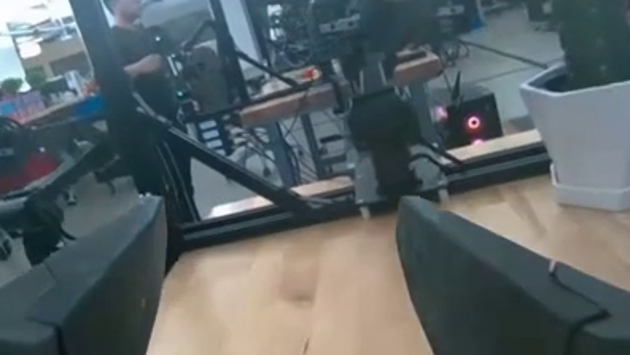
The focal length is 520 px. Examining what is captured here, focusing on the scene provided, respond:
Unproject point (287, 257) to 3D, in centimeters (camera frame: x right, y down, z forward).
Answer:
(-3.9, 10.6, 70.1)

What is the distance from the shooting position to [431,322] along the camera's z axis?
9.9 cm

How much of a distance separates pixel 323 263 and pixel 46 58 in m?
4.807

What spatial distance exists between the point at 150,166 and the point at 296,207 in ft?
0.759

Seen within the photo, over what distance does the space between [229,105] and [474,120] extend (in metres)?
1.256

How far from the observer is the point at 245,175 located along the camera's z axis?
781mm

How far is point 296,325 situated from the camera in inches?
21.15

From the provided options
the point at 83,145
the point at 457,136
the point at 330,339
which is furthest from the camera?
the point at 457,136

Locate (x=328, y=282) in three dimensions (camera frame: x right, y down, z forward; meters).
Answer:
(0.013, 0.120, 0.608)

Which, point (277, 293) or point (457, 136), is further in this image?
point (457, 136)

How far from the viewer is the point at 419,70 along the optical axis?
194.5 centimetres

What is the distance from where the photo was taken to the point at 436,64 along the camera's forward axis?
1.940 metres

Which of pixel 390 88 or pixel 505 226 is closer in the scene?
pixel 505 226

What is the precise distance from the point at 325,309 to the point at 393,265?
0.335 ft

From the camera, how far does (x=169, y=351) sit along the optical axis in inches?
21.46

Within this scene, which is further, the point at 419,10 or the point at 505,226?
the point at 505,226

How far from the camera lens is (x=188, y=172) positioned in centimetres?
79.4

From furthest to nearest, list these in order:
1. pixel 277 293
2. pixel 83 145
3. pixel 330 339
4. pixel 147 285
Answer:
1. pixel 83 145
2. pixel 277 293
3. pixel 330 339
4. pixel 147 285

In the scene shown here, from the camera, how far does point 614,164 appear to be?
58.0 cm

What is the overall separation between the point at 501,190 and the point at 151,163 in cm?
49.6

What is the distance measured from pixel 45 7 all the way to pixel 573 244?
5.086 meters

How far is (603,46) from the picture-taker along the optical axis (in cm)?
55.8

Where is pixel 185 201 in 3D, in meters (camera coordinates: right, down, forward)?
(-0.210, 0.039, 0.814)
